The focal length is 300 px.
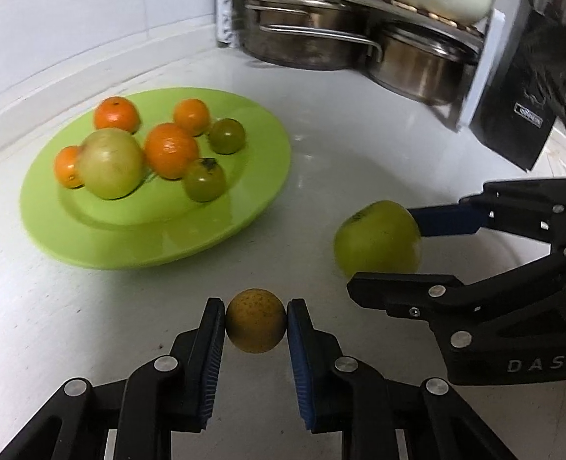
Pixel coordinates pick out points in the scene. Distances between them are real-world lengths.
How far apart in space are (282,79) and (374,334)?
33.1cm

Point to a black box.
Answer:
[516, 127]

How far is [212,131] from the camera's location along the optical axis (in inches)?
8.73

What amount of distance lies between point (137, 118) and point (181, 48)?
0.236 metres

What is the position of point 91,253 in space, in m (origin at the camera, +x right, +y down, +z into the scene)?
(-0.109, 0.013, 0.148)

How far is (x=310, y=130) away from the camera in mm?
281

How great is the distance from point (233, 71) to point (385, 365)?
38.7cm

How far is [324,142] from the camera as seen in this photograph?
0.885 feet

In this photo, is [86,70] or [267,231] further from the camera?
[86,70]

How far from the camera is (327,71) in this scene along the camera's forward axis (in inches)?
15.78

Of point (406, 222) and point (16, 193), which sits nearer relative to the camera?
point (406, 222)

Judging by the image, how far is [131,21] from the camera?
0.307 m

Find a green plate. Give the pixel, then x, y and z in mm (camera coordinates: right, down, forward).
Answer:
(259, 196), at (-15, -21, 189)

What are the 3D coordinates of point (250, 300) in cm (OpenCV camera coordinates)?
(-1.2, 2.8, 11.7)

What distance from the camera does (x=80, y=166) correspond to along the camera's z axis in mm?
164

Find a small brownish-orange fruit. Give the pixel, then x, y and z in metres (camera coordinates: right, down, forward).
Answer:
(257, 326), at (-0.009, 0.037, 0.112)

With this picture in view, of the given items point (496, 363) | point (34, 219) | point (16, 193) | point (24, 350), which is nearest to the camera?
point (496, 363)

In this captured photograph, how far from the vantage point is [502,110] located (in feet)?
0.927

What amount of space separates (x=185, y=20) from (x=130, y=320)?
45.1 centimetres

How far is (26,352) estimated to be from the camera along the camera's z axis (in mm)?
118
